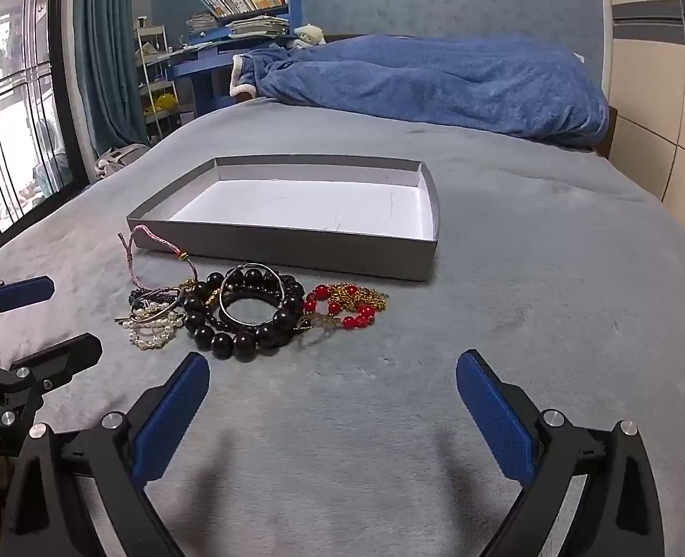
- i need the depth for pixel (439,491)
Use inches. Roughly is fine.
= 4
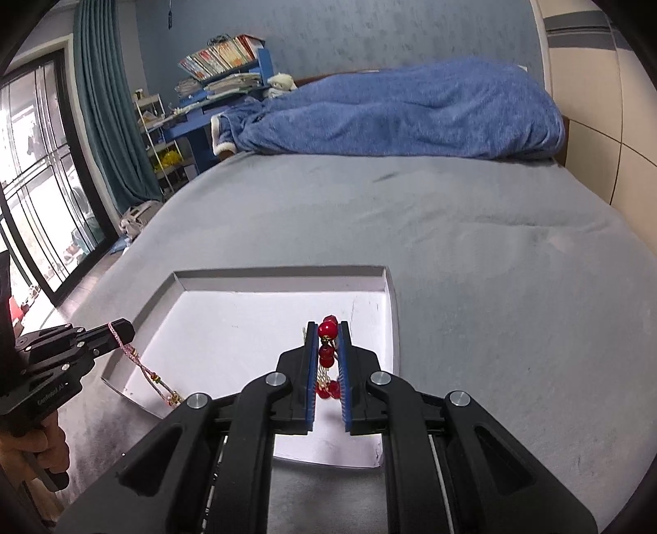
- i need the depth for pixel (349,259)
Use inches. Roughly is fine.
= 13
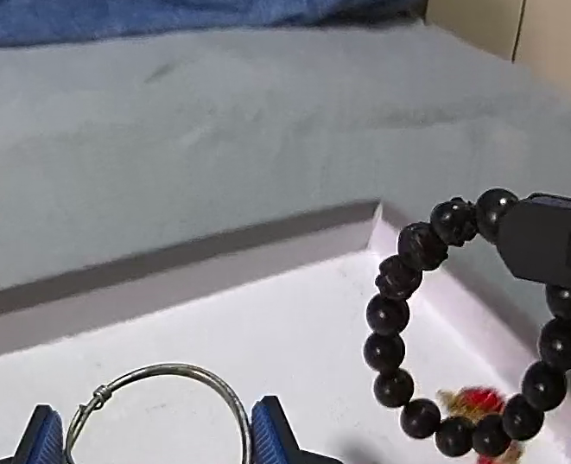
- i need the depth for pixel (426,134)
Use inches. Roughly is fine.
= 21
